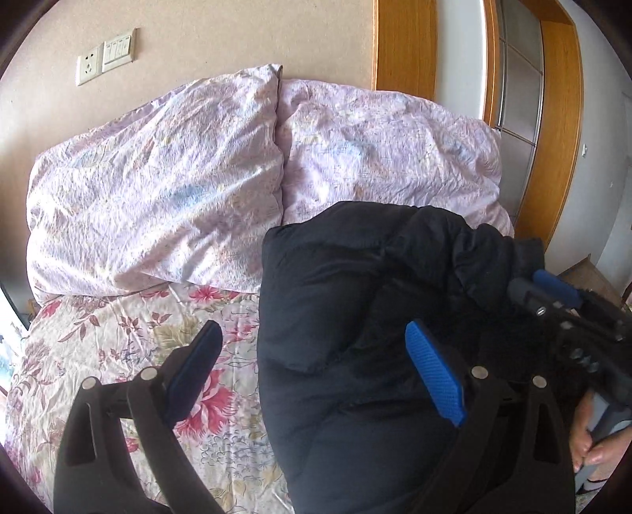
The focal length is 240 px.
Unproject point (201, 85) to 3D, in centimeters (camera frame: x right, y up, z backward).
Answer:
(-19.5, 29.8, -30.4)

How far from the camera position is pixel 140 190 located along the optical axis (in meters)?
0.300

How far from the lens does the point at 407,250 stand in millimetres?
161

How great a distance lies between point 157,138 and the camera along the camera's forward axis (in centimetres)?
28.1

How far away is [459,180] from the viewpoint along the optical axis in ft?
1.262

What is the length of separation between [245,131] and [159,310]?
0.983 ft

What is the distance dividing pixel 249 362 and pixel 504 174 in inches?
57.63

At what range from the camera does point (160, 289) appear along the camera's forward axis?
13.67 inches

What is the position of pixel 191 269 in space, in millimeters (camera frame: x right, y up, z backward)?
(-186, -16, -332)

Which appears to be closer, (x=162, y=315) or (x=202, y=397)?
(x=202, y=397)

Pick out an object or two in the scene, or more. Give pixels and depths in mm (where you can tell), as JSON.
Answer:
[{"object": "floral bedspread", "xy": [130, 335], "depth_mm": 267}, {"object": "black puffy jacket", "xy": [355, 316]}]

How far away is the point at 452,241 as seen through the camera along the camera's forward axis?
16.3 centimetres

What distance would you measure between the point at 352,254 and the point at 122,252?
360mm

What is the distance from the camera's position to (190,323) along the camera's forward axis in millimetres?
300

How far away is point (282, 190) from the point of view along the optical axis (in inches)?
15.28

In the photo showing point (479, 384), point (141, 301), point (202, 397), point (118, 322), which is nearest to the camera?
point (479, 384)

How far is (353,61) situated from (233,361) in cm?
57.6

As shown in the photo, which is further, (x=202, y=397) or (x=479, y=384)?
(x=202, y=397)
